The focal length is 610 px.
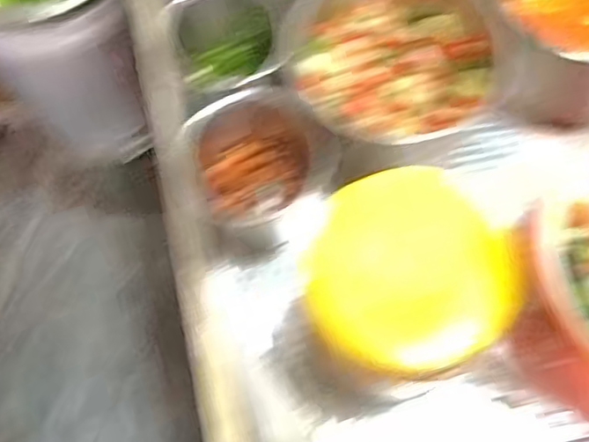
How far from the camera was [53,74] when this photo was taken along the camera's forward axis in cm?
125.0

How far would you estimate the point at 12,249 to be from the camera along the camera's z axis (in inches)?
51.75

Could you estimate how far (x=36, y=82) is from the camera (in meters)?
1.250

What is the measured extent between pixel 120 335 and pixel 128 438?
0.216 metres

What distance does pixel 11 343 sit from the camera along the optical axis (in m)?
1.283

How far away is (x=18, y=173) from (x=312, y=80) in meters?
0.970

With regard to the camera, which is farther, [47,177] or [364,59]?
[47,177]

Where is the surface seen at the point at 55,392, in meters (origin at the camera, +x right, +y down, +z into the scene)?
(-0.501, 0.358, 1.282)

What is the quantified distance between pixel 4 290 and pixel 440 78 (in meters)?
1.082

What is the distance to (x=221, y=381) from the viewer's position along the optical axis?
0.449 meters

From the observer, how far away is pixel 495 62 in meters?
0.559

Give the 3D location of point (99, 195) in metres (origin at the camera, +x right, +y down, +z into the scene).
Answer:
(-0.429, -0.057, 1.345)

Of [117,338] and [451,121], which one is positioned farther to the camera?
[117,338]

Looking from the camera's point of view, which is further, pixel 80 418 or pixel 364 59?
pixel 80 418

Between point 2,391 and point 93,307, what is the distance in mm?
241

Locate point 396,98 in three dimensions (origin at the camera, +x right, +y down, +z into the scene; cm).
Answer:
(9.7, -11.7, 58.4)

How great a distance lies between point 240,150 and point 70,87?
87.7 cm

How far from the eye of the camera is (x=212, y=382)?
448 mm

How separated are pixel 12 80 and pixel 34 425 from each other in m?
0.700

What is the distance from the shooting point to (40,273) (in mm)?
1327

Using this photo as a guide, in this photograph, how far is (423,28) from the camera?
56.6 cm
